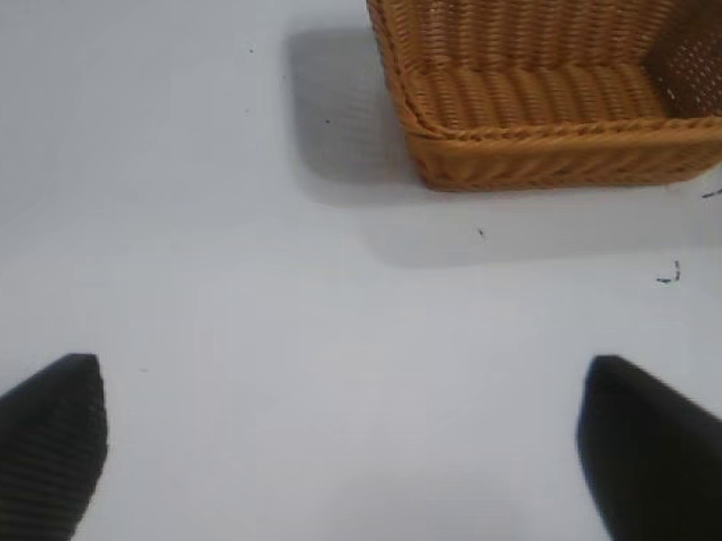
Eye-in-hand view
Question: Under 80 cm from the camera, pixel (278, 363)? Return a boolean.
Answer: true

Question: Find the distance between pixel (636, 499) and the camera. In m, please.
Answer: 0.107

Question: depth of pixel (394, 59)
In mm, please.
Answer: 394

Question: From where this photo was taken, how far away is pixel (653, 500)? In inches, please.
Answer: 4.0

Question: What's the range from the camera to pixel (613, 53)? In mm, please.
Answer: 510

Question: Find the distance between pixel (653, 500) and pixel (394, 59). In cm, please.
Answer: 33.2

